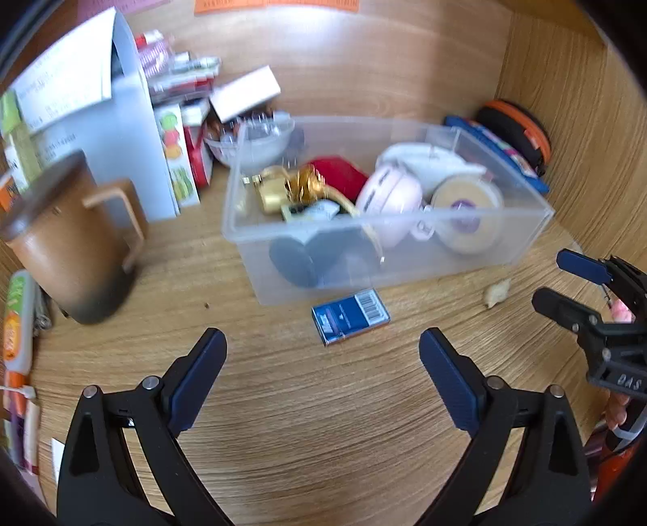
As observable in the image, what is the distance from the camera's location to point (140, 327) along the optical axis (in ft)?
0.469

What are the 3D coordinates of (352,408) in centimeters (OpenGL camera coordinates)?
(1.7, -8.5, -12.5)

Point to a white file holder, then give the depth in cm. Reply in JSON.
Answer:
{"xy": [134, 134], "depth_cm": 15.0}

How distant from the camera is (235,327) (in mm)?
154

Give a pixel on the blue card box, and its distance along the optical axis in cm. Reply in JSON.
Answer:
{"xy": [350, 317], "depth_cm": 15.9}

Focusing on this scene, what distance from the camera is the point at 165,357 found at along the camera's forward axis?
13.3 cm

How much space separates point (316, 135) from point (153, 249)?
0.194 meters

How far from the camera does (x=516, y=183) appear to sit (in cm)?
18.2

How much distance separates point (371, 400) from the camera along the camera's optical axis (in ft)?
0.421

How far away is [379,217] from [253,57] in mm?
285

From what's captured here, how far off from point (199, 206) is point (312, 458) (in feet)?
0.799

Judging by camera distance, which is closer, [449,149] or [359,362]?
[359,362]

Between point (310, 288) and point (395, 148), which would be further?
point (395, 148)

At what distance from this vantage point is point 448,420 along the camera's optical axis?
117 millimetres

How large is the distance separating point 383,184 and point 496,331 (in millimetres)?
147

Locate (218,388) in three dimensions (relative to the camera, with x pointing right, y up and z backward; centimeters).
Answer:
(-6.3, -7.6, -12.6)

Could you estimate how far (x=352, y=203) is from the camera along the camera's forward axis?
0.623ft

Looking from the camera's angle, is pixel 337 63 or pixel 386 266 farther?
pixel 337 63

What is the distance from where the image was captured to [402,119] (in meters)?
0.354

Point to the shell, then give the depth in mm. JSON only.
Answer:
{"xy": [498, 292], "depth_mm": 173}
